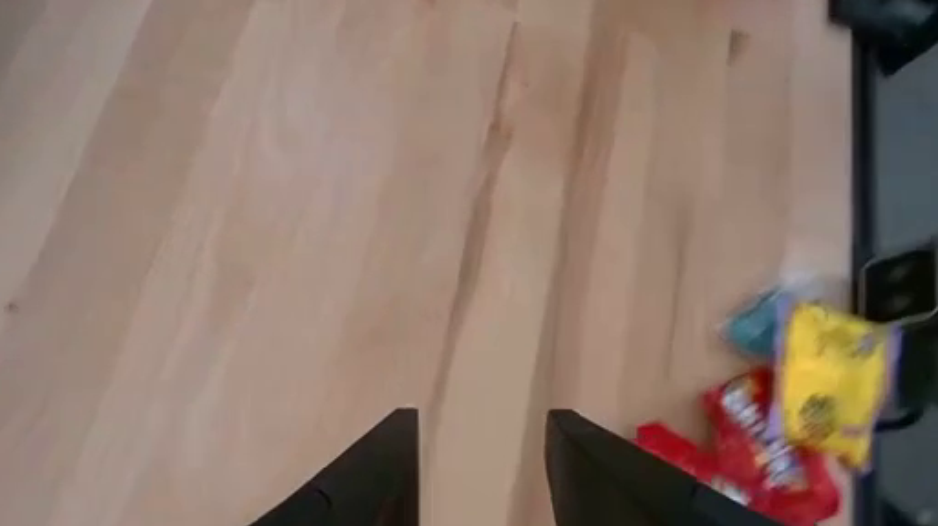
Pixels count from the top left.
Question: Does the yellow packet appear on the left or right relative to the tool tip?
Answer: Right.

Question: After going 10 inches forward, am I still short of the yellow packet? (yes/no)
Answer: No

